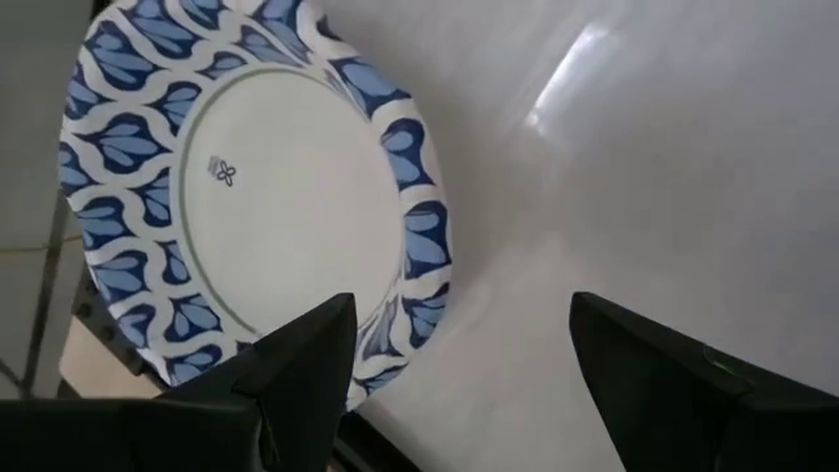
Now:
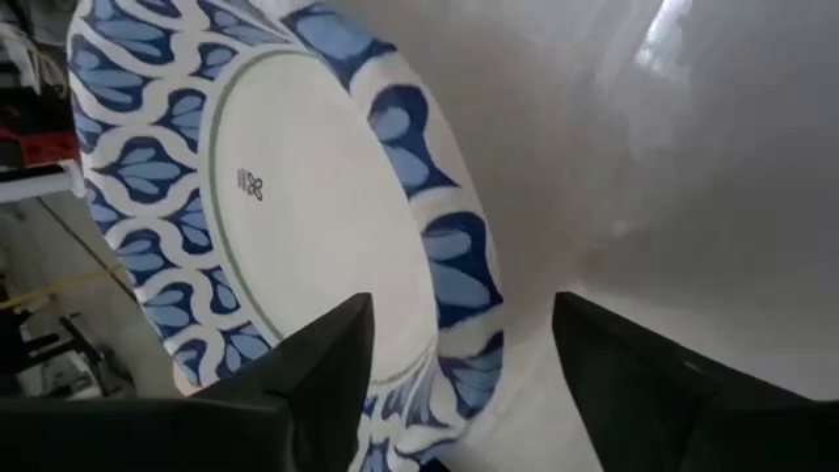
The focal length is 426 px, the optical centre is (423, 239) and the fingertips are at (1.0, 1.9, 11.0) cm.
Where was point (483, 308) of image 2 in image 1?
[439, 265]
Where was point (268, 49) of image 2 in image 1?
[275, 66]
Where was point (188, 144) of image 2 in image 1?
[170, 128]
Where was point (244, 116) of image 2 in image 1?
[232, 113]
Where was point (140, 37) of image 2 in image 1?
[170, 36]
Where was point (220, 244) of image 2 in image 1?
[179, 220]
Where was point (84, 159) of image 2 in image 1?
[66, 123]
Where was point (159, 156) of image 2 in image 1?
[141, 133]
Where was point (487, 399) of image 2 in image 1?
[431, 330]
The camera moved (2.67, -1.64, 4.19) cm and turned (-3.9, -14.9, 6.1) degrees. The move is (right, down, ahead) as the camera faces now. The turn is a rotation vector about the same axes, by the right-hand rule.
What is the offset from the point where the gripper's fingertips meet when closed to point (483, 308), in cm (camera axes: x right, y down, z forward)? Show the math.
Same point in image 1: (439, 265)
Lens distortion: small
With the camera's turn undone = (439, 265) rotated by (3.9, 14.9, -6.1) degrees = (555, 228)
Parallax in y = 228 − 308 = -80 px
Pixels from centre = 228 − 239 = -11 px
Depth = (focal length × move down − pixels from centre × move ahead) / parallax = (426 × (-1.64) − (-11) × 4.19) / (-80) = (-698.64 − (-46.09)) / (-80) = -652.55 / (-80) = 8.2 cm
Right of the camera = (x − centre x) × depth / focal length = (483 − 423) × 8.2 / 426 = 1.2 cm
Down from the camera = (y − centre y) × depth / focal length = (308 − 239) × 8.2 / 426 = 1.3 cm
From the fingertips = (right, down, depth) − fingertips = (1.2, 1.3, 8.2) − (1.0, 1.9, 11.0) = (0.2, -0.6, -2.8) cm
Is that point where the fingertips would close? maybe
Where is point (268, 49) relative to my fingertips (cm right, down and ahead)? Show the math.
Same point in image 1: (275, 66)
Lens distortion: small
With the camera's turn undone = (275, 66) rotated by (3.9, 14.9, -6.1) degrees = (371, 53)
Parallax in x = 371 − 268 = 103 px
Pixels from centre = 371 − 423 = -52 px
Depth = (focal length × move right − pixels from centre × move ahead) / parallax = (426 × 2.67 − (-52) × 4.19) / 103 = (1137.42 − (-217.88)) / 103 = 1355.3 / 103 = 13.2 cm
Right of the camera = (x − centre x) × depth / focal length = (268 − 423) × 13.2 / 426 = -4.8 cm
Down from the camera = (y − centre y) × depth / focal length = (49 − 239) × 13.2 / 426 = -5.9 cm
From the fingertips = (right, down, depth) − fingertips = (-4.8, -5.9, 13.2) − (1.0, 1.9, 11.0) = (-5.8, -7.8, 2.2) cm
Is that point where the fingertips would close? no
